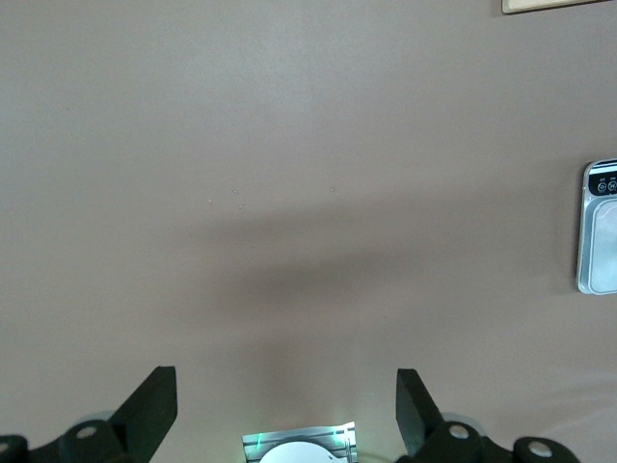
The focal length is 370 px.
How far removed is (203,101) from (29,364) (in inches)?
19.72

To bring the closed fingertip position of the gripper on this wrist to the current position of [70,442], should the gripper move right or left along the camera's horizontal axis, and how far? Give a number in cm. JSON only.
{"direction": "left", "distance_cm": 5.5}

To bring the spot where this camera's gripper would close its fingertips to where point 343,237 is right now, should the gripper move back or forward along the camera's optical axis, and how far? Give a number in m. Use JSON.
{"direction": "forward", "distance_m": 0.384}

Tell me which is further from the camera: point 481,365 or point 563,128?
point 481,365

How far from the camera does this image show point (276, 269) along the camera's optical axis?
22.03 inches

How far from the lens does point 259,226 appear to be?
539 millimetres

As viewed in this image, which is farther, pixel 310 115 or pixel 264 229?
pixel 264 229

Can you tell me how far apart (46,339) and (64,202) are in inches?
8.98

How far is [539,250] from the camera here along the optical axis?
1.856 ft

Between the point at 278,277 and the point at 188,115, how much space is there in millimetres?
259

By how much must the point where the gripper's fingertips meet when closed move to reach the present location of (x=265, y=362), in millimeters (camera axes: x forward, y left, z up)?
(442, 64, -143)

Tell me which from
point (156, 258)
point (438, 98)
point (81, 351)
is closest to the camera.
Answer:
point (438, 98)

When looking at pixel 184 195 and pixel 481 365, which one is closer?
pixel 184 195

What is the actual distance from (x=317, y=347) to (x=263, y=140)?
0.332 meters

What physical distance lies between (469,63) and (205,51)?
1.117 ft

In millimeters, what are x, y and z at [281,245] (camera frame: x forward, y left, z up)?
(548, 45, -14)

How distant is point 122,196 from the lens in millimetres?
519

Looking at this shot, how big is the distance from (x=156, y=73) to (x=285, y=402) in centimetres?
53.7

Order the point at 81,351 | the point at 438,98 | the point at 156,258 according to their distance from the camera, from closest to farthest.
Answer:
the point at 438,98, the point at 156,258, the point at 81,351

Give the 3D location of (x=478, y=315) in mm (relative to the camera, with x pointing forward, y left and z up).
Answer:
(595, -267, -128)

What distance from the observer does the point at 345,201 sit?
533 mm

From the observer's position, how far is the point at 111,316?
0.572m

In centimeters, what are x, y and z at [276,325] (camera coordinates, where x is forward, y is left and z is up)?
(58.7, 5.6, -14.1)

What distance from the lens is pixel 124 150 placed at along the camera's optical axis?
19.74 inches

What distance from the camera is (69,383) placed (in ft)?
1.984

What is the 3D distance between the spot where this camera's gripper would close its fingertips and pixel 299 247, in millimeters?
389

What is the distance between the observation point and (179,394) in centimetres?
61.9
